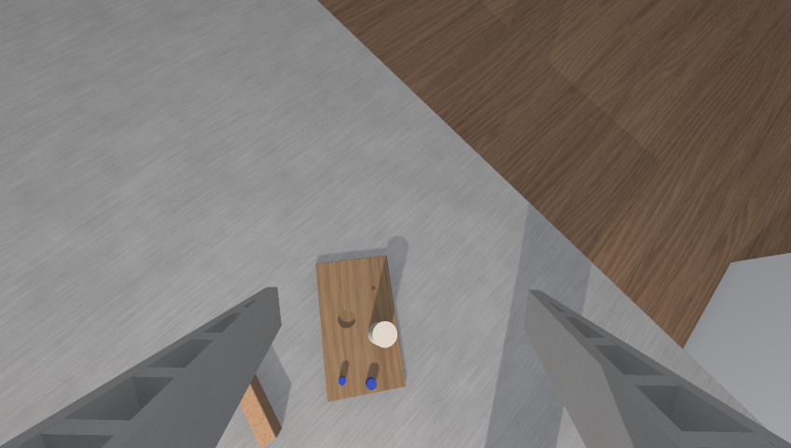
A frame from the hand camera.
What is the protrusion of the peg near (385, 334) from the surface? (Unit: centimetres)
6cm

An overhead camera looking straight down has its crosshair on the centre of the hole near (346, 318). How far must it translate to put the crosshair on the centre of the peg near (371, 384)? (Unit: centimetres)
8cm

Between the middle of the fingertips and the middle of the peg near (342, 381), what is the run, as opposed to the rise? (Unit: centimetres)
7cm

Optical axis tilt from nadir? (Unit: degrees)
20°

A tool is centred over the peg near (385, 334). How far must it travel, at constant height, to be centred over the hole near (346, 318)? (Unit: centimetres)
4cm

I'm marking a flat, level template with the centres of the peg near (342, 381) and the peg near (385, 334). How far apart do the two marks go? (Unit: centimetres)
6cm

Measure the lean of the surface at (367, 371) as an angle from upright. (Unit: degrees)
90°

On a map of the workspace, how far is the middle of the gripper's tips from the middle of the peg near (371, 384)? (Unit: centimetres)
7cm

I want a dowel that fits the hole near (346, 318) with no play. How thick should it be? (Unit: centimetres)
2cm

